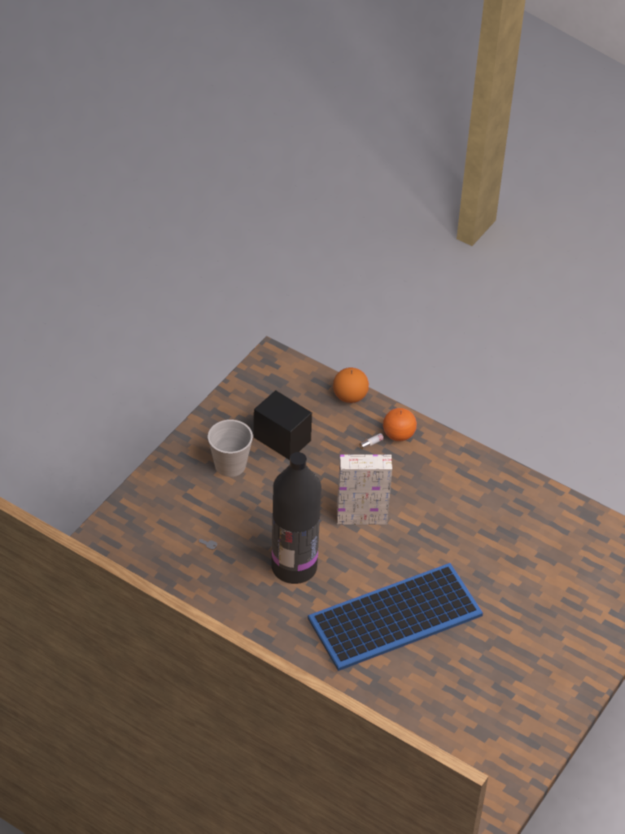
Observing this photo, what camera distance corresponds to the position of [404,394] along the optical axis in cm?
481.7

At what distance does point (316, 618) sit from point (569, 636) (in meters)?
0.470

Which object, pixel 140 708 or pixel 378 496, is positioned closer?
pixel 140 708

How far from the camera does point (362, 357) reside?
490.1cm

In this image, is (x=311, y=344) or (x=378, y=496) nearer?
(x=378, y=496)

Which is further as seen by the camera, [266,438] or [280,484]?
[266,438]

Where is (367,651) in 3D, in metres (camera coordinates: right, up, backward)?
(0.101, -0.428, -3.497)

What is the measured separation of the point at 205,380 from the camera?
15.843 ft

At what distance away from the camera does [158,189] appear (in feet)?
17.437

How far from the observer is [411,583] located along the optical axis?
3.601m

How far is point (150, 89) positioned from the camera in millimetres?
5612

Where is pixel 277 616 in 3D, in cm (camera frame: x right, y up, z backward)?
(-6.4, -37.1, -356.2)

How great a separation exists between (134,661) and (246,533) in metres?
0.567

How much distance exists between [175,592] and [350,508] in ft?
1.228

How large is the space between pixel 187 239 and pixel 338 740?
96.95 inches

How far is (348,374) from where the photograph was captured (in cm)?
389.1

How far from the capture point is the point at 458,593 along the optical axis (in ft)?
11.773
